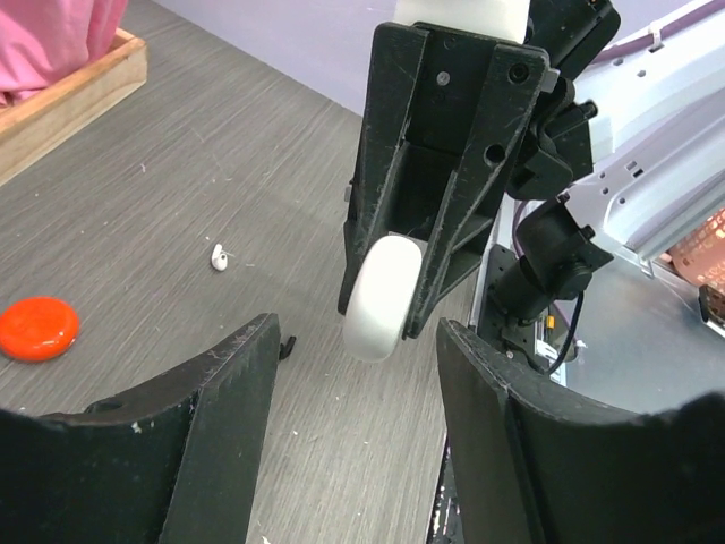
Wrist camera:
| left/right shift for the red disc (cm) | left 23.0 |
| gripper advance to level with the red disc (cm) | 8.7 |
